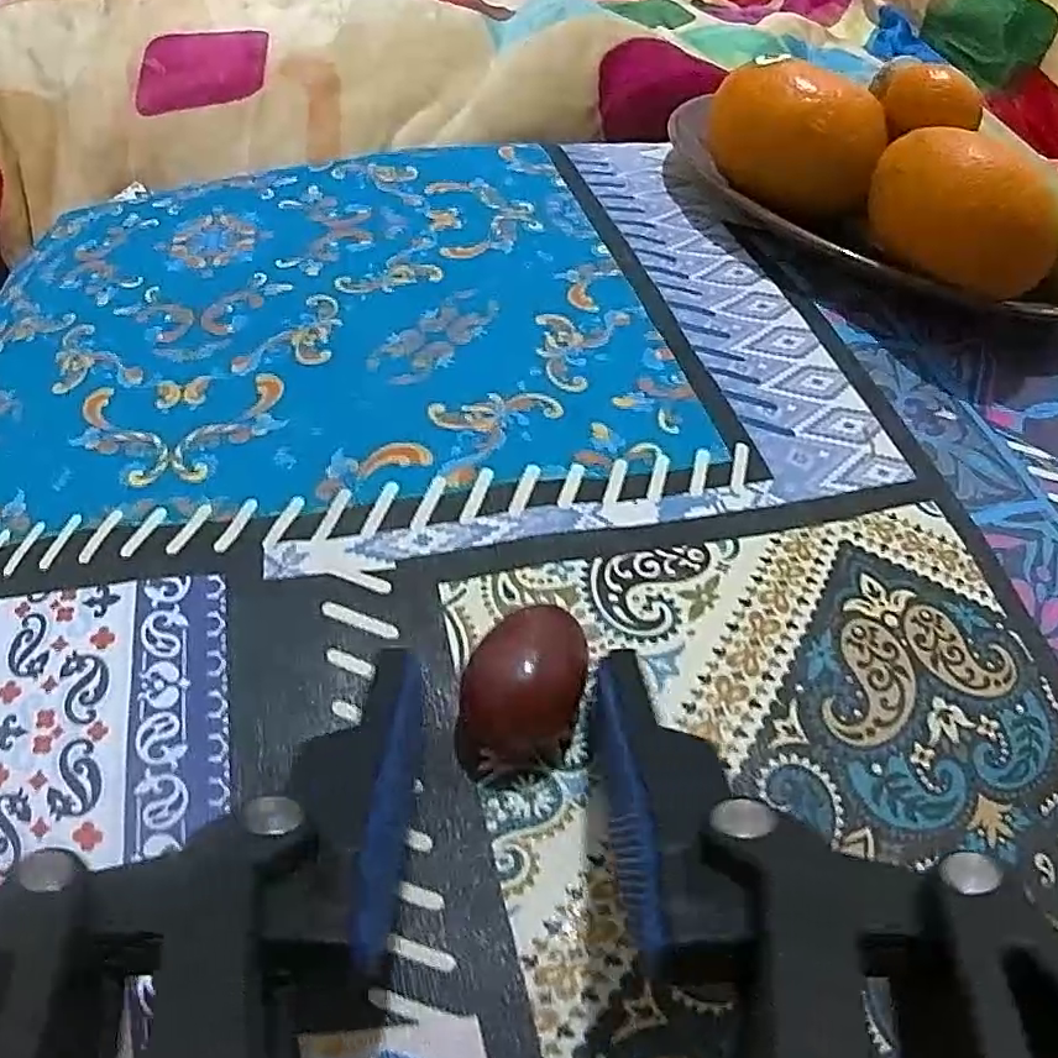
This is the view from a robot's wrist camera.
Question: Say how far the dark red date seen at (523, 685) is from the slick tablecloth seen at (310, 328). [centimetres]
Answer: 12.7 centimetres

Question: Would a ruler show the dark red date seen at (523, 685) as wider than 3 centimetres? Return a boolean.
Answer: false

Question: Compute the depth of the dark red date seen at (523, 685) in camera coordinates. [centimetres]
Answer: 11.1 centimetres

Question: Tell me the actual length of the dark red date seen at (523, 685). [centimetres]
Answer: 2.8 centimetres

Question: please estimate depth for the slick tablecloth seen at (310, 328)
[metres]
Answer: 0.199 metres

